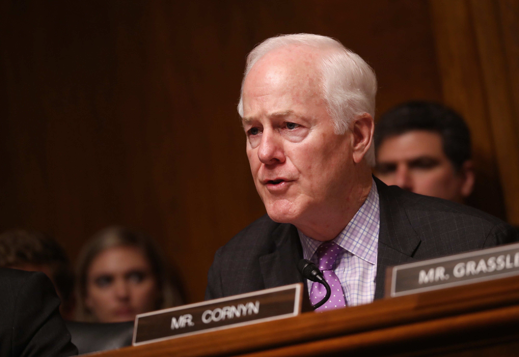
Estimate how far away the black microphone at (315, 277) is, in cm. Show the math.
Opposite edges: (303, 258), (321, 305)
Physical size parallel to the image plane: about 5.9 cm
Size in pixels = sqrt((321 - 303)^2 + (305 - 258)^2) = 50 px
Focal length: about 2490 px
Distance from the camera = focal length * physical size / size in pixels = 2490 * 5.9 / 50 = 293.8 cm
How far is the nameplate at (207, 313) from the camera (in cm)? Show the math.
Opposite edges: (133, 328), (302, 297)
Physical size parallel to the image plane: about 19.3 cm
Size in pixels = sqrt((302 - 133)^2 + (328 - 297)^2) = 172 px
Distance from the camera = focal length * physical size / size in pixels = 2490 * 19.3 / 172 = 279.4 cm
